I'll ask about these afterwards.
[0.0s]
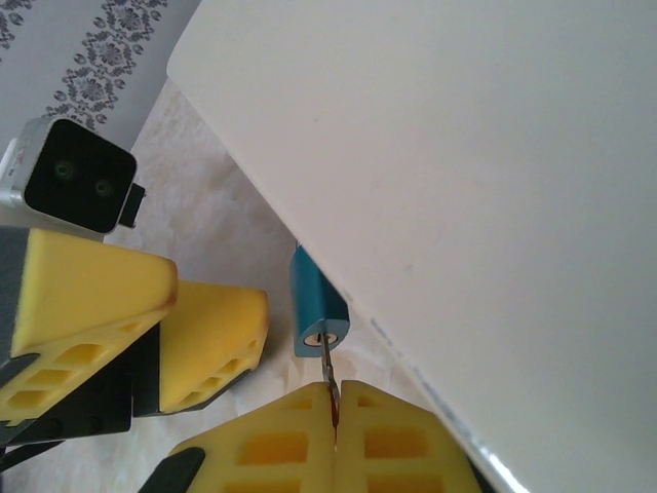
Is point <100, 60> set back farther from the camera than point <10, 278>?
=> Yes
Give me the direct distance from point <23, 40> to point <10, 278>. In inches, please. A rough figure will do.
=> 24 in or so.
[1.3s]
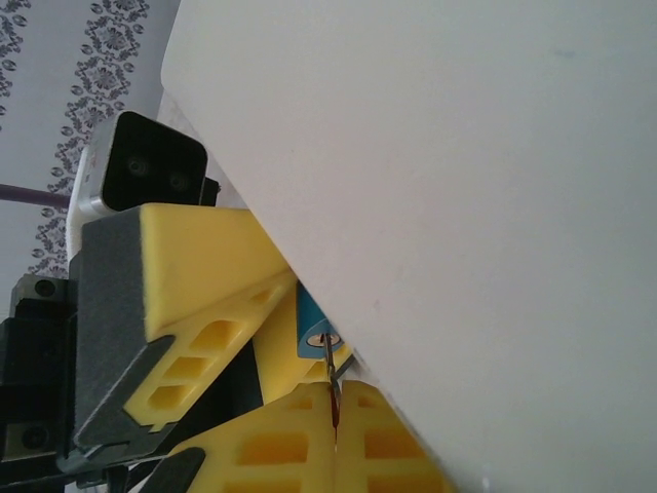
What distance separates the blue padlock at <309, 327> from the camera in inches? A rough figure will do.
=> About 4 in from the camera.
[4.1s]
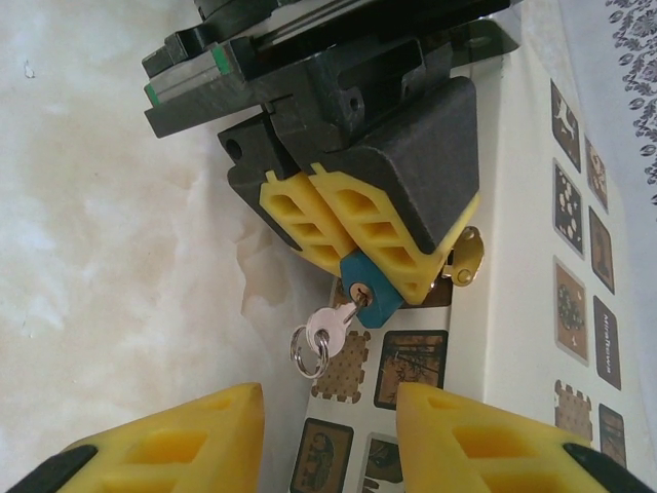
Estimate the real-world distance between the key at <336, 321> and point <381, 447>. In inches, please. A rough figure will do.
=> Looks like 2 in.
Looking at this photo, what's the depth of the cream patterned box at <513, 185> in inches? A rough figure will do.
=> About 6 in from the camera.
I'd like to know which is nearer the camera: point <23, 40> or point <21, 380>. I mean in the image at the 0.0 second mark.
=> Point <21, 380>, it seems.
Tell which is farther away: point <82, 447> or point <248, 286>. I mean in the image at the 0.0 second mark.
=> Looks like point <82, 447>.
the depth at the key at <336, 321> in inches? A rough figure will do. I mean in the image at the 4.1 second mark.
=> 5 in, roughly.
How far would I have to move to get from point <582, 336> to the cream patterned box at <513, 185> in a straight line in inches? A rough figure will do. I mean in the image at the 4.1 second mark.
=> Looks like 3 in.
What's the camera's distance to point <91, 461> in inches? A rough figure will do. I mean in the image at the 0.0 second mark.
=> It's roughly 11 in from the lens.
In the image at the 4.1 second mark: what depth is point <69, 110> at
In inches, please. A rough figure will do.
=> Roughly 7 in.
